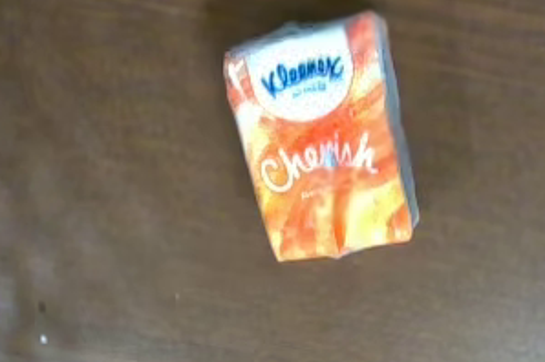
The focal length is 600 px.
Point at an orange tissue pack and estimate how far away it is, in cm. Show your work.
Location: (322, 139)
Opposite edges: (300, 26), (342, 255)
Size in the image = √((342 - 300)² + (255 - 26)²) = 233 px
True size ≈ 7.7 cm
Depth = focal length · true size / size in the image = 600 · 7.7 / 233 = 19.8 cm
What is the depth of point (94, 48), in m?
0.221
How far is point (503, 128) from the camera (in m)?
0.215
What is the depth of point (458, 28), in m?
0.205
